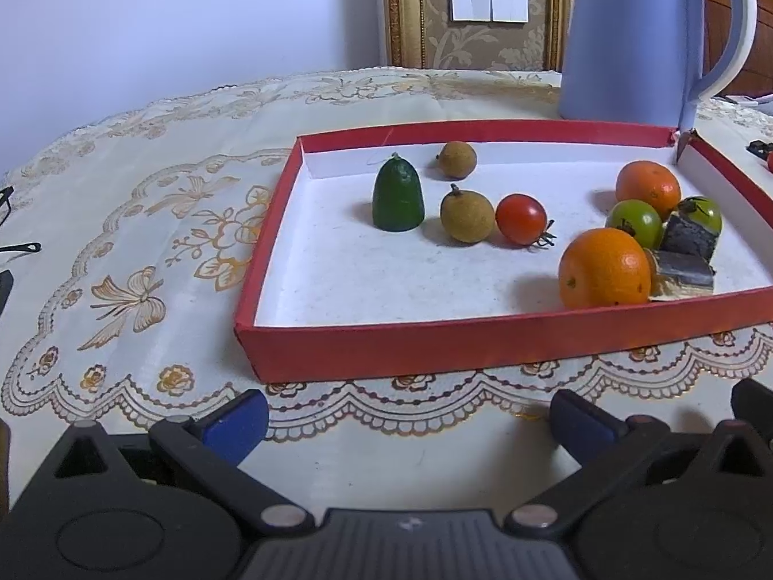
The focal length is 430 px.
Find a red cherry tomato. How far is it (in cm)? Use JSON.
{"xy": [519, 215], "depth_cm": 21.6}
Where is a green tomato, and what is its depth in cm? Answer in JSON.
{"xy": [634, 217], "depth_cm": 19.7}
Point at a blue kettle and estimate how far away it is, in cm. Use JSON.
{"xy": [634, 46], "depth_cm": 29.9}
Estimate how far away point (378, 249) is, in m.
0.230
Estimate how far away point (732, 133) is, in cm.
41.4
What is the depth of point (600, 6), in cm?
30.1
